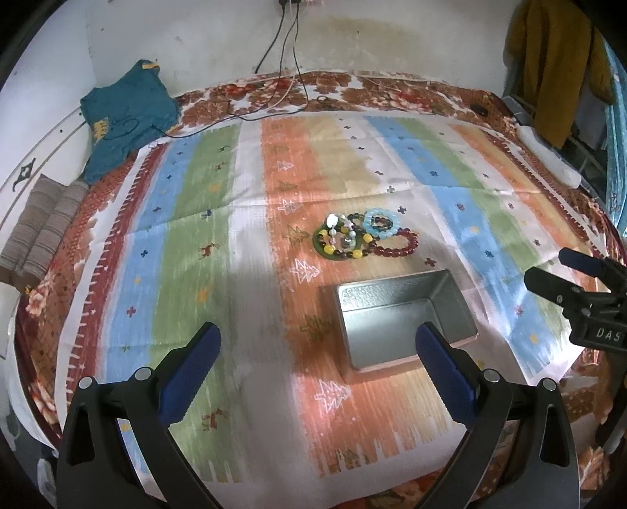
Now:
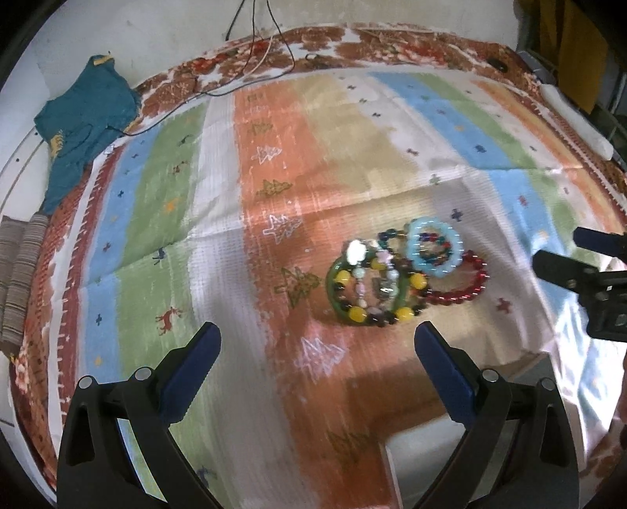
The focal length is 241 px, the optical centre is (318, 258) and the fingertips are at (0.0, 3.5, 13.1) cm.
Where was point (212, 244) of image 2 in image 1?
[245, 210]
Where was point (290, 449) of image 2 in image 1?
[279, 318]
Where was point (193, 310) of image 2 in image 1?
[228, 244]
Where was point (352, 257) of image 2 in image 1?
[329, 222]
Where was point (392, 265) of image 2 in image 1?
[353, 229]
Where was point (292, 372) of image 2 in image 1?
[287, 274]
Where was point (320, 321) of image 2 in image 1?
[307, 254]
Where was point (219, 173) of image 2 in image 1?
[250, 173]
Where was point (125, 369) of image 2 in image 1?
[164, 283]
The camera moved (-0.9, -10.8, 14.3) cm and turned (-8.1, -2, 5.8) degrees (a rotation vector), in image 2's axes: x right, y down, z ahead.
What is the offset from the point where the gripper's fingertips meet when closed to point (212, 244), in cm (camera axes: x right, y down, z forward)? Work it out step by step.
Match in image 1: (245, 210)
Lens distortion: small
Corrected for the turn = (245, 210) rotated by (8.1, 2, -5.8) degrees = (245, 182)
Shift in y = 182 − 244 = -62 px
Pixels from centre = 182 − 258 = -76 px
Depth = (focal length × move down − pixels from centre × move ahead) ÷ shift = (241 × (-10.8) − (-76) × 14.3) ÷ (-62) = (-2602.8 − (-1086.8)) ÷ (-62) = -1516 ÷ (-62) = 24.5 cm
Right of the camera ≈ -11.4 cm
Down from the camera ≈ -1.5 cm
From the fingertips = (right, down, depth) − fingertips = (-11.4, -1.5, 24.5) − (0.0, 3.5, 13.1) = (-11.4, -5.0, 11.4) cm
Between the fingers? no
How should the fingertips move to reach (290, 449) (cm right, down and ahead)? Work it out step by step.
Match in image 1: (279, 318)
Lens distortion: too large to triangulate
Depth ≈ 14.4 cm
Right of the camera ≈ -2.2 cm
Down from the camera ≈ 15.0 cm
From the fingertips = (right, down, depth) − fingertips = (-2.2, 15.0, 14.4) − (0.0, 3.5, 13.1) = (-2.2, 11.5, 1.3) cm
Between the fingers? no
